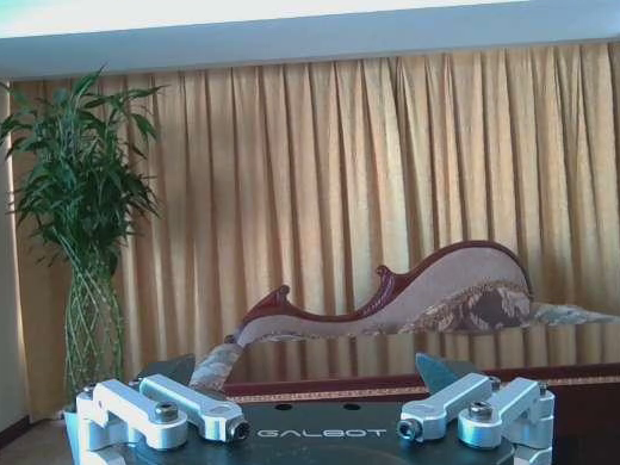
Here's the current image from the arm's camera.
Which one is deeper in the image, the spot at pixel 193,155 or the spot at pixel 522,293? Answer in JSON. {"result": "spot at pixel 193,155"}
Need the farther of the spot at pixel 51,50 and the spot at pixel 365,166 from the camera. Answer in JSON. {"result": "spot at pixel 365,166"}
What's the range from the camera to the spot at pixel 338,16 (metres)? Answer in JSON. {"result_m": 2.4}
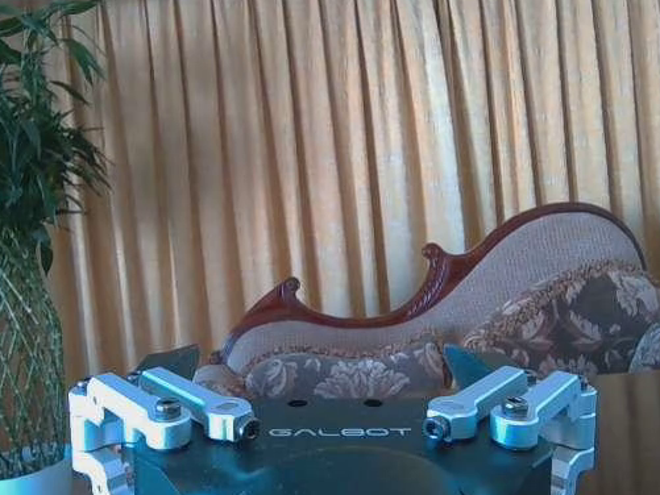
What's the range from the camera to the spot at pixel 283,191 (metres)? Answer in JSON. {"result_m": 2.5}
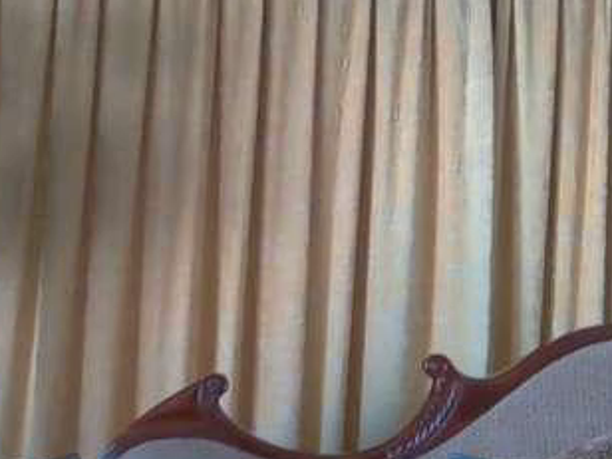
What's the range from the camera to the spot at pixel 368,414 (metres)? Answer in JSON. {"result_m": 2.5}
